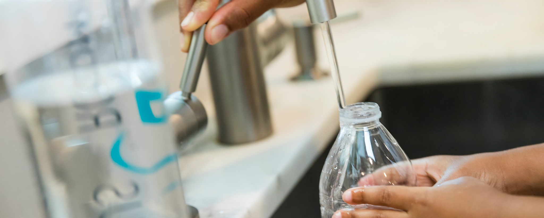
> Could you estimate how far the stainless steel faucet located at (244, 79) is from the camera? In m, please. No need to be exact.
The range from the camera to the stainless steel faucet located at (244, 79) is 0.66 metres.
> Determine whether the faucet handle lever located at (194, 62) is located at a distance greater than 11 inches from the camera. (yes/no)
yes
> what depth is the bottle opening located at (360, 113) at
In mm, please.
The depth of the bottle opening located at (360, 113) is 510 millimetres.
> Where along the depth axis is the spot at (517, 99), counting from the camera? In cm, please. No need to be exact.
In camera coordinates, the spot at (517, 99) has a depth of 86 centimetres.
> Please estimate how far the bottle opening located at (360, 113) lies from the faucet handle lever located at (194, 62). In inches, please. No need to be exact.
distance from the bottle opening located at (360, 113) to the faucet handle lever located at (194, 62) is roughly 5 inches
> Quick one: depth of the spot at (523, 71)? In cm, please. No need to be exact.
The distance from the camera to the spot at (523, 71) is 85 centimetres.
